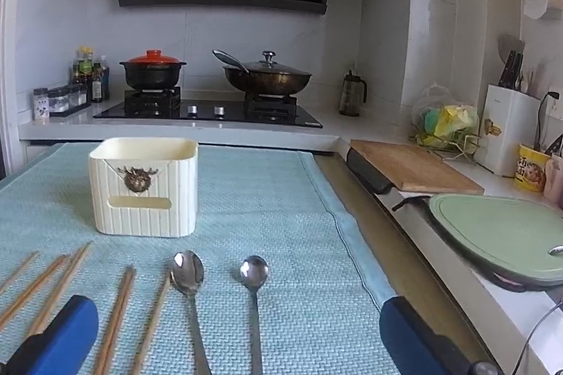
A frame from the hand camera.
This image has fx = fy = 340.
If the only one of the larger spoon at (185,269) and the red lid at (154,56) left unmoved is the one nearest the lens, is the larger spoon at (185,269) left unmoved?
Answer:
Yes
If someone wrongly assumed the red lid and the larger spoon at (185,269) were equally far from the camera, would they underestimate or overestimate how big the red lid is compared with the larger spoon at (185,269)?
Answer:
Underestimate
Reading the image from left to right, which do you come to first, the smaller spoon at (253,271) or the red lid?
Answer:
The red lid
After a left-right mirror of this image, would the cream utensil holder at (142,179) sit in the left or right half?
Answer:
Right
